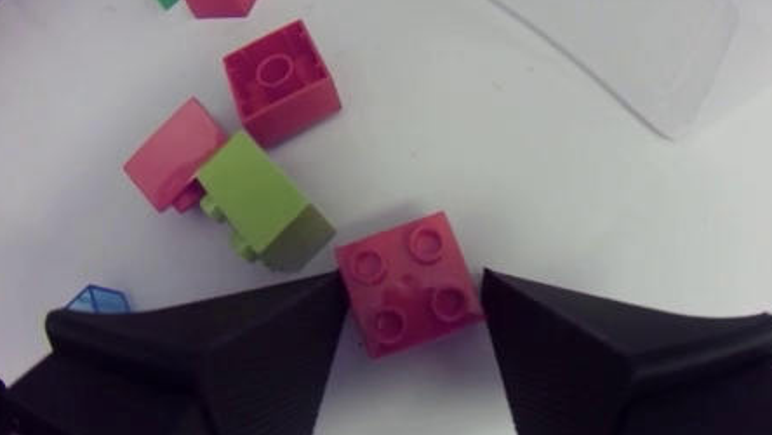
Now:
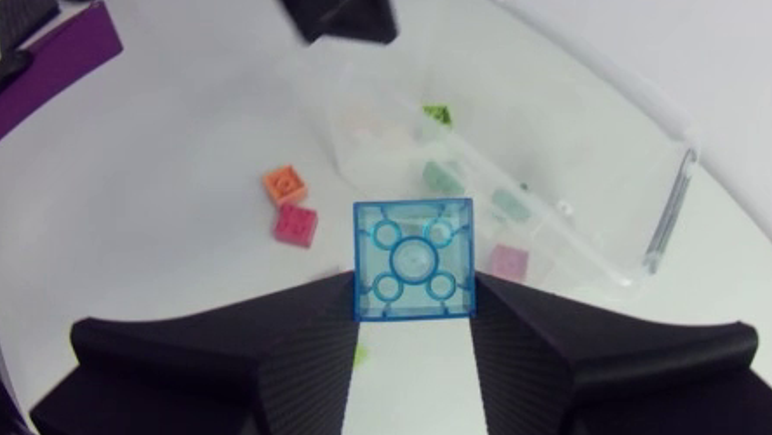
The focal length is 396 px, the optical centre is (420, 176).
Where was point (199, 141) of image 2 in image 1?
out of view
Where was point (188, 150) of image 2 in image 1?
out of view
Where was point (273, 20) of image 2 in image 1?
out of view
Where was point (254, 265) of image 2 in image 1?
[151, 60]
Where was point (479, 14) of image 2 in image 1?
out of view
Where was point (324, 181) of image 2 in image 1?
out of view
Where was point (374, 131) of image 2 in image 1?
out of view
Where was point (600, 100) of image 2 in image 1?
out of view
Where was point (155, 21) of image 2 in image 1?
out of view
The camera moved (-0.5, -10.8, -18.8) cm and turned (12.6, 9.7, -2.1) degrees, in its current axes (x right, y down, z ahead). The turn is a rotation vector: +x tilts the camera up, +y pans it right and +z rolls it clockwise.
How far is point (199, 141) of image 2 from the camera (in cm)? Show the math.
Match in image 1: out of view, so can't triangulate
Depth by eye ≈ 38.9 cm
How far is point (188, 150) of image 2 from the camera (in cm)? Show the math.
Match in image 1: out of view, so can't triangulate
Depth by eye ≈ 38.1 cm
